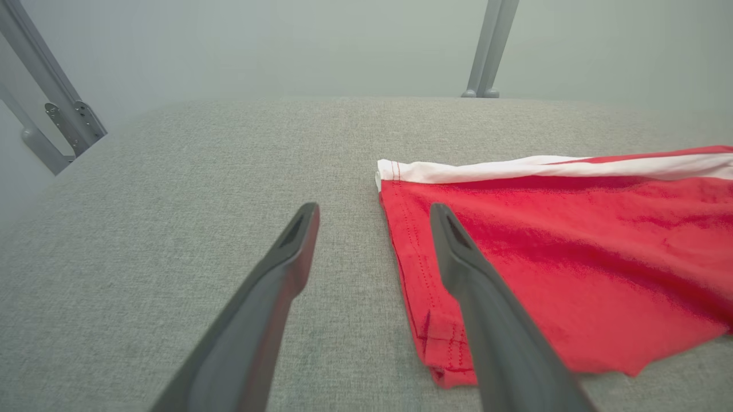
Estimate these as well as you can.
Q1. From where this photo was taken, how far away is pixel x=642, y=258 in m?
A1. approximately 0.163 m

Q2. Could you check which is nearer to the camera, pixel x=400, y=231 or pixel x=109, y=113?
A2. pixel x=400, y=231

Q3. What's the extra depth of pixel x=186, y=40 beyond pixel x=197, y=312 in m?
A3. approximately 0.400 m

